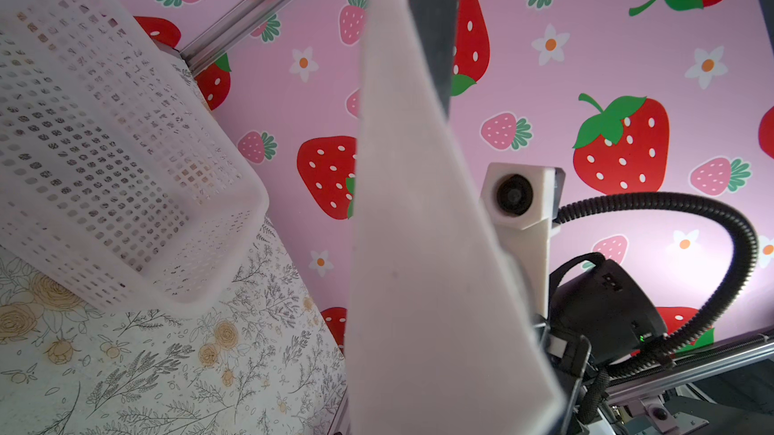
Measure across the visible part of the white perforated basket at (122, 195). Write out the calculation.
True size ≈ 32.5 cm
Endpoints: (122, 7), (122, 310)
Size in pixels = 310 − 7 = 303 px
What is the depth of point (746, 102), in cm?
51.7
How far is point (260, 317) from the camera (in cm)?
49.8
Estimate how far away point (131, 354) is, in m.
0.310
